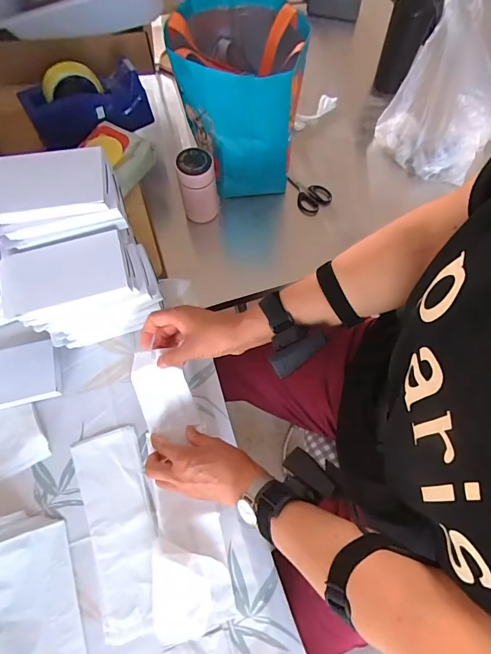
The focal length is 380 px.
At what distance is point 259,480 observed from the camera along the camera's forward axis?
1.405ft

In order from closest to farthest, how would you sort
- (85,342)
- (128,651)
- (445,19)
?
(128,651), (85,342), (445,19)

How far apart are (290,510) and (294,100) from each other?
0.579 metres

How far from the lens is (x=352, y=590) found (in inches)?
12.03

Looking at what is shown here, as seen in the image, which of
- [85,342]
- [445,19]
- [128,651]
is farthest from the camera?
[445,19]

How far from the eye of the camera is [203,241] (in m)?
0.762

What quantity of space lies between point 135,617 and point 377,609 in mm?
329

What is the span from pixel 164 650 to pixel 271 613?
135 millimetres

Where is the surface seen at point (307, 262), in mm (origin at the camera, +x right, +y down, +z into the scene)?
(123, -126, 753)

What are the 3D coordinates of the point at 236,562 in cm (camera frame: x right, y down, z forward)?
(-1.2, 30.9, 49.0)

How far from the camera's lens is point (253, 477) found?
0.434 metres

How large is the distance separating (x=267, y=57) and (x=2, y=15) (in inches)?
19.54

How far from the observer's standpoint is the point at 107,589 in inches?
18.90

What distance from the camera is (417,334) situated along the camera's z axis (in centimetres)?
28.7

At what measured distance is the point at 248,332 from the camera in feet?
1.471

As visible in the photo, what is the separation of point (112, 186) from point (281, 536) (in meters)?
0.462

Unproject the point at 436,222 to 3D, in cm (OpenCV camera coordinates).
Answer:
(18.3, -10.0, 36.2)

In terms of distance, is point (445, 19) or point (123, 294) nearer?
point (123, 294)

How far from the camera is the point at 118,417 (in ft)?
1.848

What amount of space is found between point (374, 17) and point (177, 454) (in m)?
1.131

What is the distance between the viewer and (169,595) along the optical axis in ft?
1.544

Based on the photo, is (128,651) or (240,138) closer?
(128,651)

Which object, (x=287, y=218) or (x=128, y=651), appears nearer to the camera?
(x=128, y=651)
